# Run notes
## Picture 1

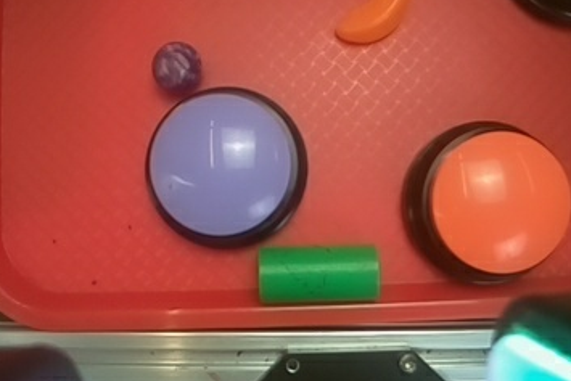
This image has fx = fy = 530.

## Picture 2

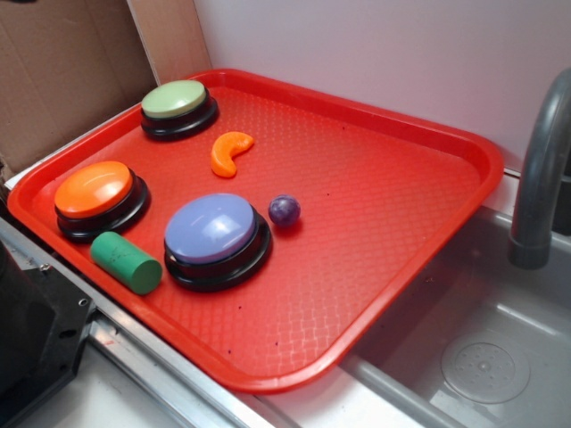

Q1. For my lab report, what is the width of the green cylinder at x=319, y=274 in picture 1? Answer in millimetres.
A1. 29 millimeters

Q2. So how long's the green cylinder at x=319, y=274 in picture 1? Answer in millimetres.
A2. 62 millimeters

